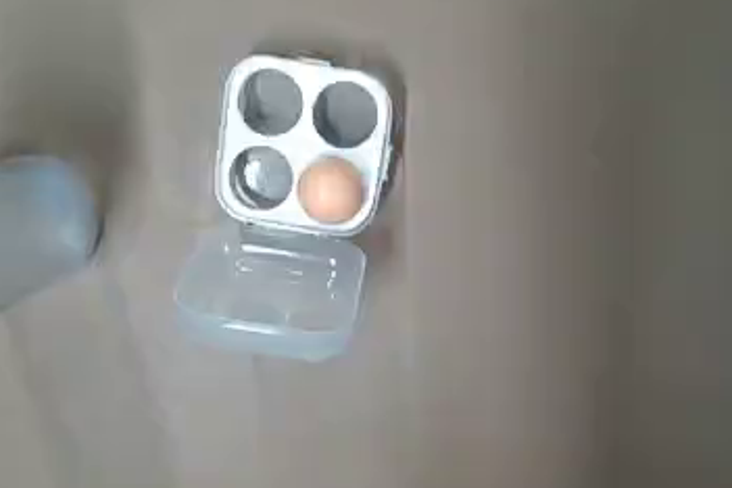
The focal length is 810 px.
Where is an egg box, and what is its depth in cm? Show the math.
Location: (272, 282)
Edge pixels: (215, 191), (365, 225)
Span in the image = √((365 − 215)² + (225 − 191)²) = 154 px
Real span ≈ 9.8 cm
Depth = focal length × real span / span in the image = 810 × 9.8 / 154 = 51.5 cm
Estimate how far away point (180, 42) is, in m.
0.521
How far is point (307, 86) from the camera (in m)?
0.485
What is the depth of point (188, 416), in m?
0.593
